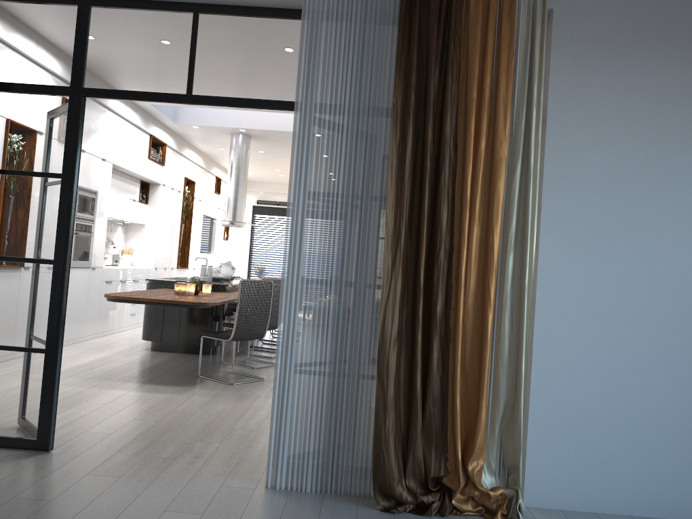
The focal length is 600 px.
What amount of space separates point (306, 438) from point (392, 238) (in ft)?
3.78

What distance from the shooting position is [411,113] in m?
3.14

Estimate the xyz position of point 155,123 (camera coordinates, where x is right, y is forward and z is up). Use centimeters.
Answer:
(-304, 953, 217)

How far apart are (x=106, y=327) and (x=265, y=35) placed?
20.2ft

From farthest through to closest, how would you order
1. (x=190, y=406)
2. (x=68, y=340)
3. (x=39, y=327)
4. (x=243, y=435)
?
(x=68, y=340) > (x=190, y=406) > (x=243, y=435) > (x=39, y=327)

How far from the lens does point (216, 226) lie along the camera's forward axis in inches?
559

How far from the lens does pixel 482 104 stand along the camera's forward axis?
125 inches

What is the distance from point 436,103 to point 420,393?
153 centimetres

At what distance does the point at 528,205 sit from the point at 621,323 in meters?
0.82

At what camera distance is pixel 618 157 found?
3.25 metres

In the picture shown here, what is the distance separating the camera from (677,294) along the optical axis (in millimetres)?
3229

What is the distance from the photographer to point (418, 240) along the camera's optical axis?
3.14 metres

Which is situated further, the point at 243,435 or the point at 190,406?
the point at 190,406

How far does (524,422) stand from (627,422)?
528 millimetres

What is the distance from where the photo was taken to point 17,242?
3.57 metres

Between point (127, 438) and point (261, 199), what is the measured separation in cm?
1260

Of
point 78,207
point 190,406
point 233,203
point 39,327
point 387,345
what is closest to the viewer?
point 387,345

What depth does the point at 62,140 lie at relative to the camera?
11.7 ft

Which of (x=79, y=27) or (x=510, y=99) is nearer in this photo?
(x=510, y=99)

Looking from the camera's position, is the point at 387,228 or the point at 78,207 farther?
the point at 78,207

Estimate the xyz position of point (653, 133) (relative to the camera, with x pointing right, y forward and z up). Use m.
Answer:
(1.67, 3.25, 0.69)

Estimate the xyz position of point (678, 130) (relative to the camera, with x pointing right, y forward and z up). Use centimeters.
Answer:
(180, 324, 70)

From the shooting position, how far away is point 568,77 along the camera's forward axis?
327 centimetres
